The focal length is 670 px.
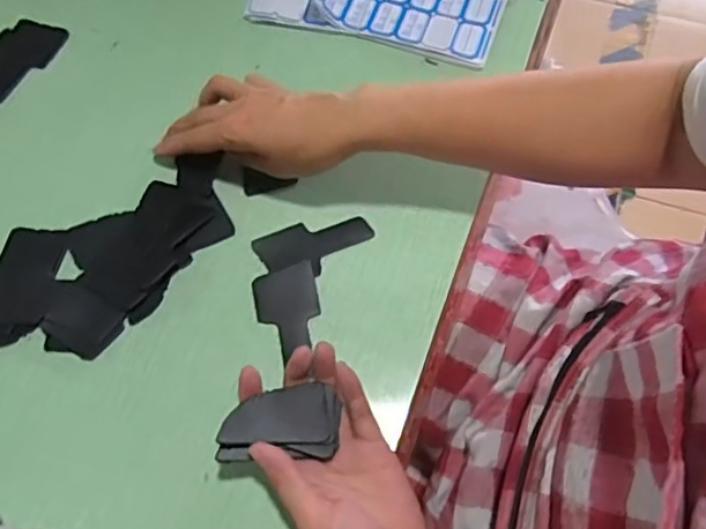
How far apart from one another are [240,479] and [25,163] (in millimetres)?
302

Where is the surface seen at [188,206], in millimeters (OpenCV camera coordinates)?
(-125, -44, 511)

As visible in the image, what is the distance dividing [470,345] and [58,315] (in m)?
0.301

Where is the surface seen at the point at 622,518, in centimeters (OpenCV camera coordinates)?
(12.7, 12.0, 31.7)

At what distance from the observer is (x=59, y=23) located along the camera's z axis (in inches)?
23.12

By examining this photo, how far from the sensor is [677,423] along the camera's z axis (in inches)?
9.88

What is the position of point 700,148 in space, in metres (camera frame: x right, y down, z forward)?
(0.196, -0.065, 0.378)

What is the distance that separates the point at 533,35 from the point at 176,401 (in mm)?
422

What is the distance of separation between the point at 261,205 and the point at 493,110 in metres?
0.189

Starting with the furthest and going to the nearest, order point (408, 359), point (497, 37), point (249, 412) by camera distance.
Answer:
point (497, 37) → point (408, 359) → point (249, 412)

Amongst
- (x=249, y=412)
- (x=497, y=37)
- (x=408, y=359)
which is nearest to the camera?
(x=249, y=412)

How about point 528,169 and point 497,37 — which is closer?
point 528,169

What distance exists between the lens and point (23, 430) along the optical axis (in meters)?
0.448

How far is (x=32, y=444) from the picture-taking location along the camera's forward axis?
0.445 m

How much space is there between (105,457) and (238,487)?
0.090m

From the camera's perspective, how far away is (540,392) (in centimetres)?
44.5

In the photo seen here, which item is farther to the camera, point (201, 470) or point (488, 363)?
point (488, 363)

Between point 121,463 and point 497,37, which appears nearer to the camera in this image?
point 121,463

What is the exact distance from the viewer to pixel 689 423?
251 millimetres

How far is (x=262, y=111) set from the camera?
0.470 m

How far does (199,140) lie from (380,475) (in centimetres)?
26.6

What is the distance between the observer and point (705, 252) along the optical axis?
0.257m

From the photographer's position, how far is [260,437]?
0.403 meters
